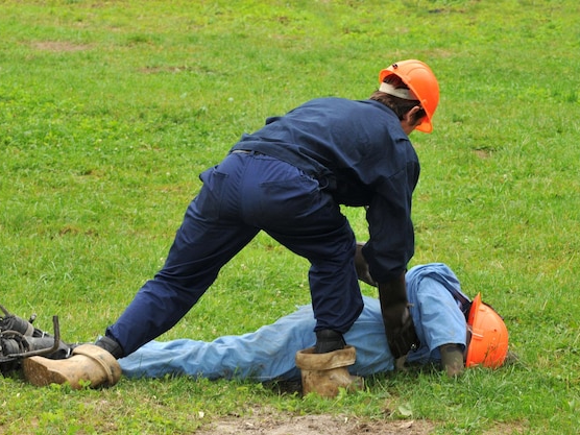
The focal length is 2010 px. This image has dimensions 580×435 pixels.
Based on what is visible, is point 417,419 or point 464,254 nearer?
point 417,419

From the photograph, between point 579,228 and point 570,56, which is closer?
point 579,228

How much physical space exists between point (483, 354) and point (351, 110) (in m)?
1.70

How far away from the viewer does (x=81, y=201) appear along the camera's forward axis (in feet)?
65.5

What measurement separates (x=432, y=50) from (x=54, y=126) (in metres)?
13.4

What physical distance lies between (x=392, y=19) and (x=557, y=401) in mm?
32818

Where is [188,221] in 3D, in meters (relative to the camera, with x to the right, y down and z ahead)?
(-0.55, 0.02, 10.90)

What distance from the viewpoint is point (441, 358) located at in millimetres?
11294

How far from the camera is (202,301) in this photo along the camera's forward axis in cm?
1448

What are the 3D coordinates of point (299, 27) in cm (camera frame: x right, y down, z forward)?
(20, -383, 4059)

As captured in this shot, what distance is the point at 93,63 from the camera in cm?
3257

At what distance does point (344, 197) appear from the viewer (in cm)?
1091

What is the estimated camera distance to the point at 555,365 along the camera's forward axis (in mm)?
11839

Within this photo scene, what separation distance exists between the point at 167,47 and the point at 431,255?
62.8 ft

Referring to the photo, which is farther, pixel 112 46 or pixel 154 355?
pixel 112 46

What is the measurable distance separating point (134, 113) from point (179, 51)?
913 centimetres

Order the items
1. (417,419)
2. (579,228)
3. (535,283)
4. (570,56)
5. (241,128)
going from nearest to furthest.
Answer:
(417,419) < (535,283) < (579,228) < (241,128) < (570,56)

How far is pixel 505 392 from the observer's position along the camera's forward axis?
35.0ft

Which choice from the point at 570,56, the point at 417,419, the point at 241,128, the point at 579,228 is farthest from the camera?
the point at 570,56

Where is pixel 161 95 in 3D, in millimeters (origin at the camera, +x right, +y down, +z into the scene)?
(-1800, -1705, 28115)

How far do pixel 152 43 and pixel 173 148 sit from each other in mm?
13032

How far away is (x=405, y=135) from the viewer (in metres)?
10.8

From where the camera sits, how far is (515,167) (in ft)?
72.4
